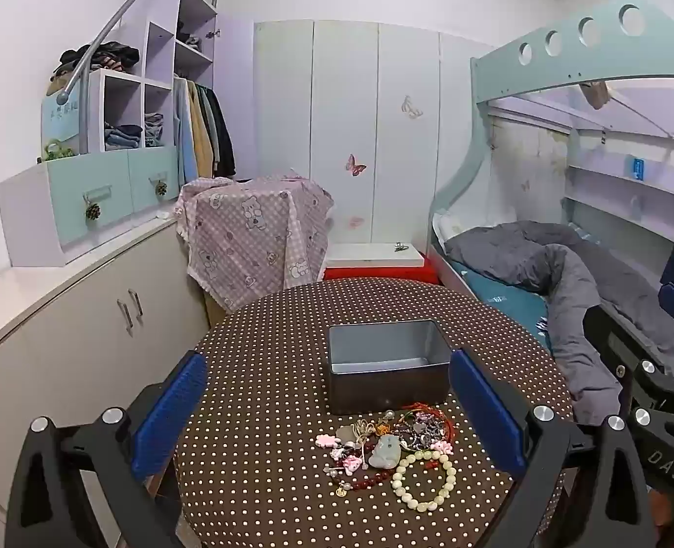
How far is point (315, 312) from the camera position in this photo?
1.764 feet

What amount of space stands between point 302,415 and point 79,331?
2.038 ft

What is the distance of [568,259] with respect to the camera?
2.938 feet

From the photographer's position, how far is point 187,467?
0.769 feet

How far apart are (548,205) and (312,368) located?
2172 millimetres

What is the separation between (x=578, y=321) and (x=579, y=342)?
81mm

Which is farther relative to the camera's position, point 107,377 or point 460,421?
point 107,377

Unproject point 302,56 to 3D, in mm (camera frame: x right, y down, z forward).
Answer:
(-195, -1284, 1444)

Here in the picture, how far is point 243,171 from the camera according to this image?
1.64 metres

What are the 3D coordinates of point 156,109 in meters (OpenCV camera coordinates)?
(-0.803, -0.735, 1.028)

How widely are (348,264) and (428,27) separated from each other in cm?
159.5

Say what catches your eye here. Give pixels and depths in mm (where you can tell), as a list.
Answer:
- cream-coloured bead bracelet [425,484]
- dark red bead strand [366,481]
- pale green carved pendant [384,454]: 253 mm
- open rectangular grey metal tin [388,391]: 309 mm

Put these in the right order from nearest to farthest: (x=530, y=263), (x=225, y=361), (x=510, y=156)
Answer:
(x=225, y=361) < (x=530, y=263) < (x=510, y=156)

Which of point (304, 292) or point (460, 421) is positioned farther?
point (304, 292)

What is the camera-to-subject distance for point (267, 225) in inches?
44.16

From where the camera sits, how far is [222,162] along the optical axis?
1460 mm

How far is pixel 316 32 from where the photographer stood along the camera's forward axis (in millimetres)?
1377

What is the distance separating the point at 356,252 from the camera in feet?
5.74
